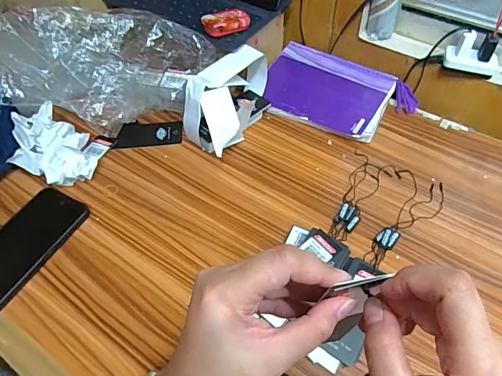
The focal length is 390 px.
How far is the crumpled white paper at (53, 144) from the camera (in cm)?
53.5
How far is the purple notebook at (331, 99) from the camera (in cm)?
63.2
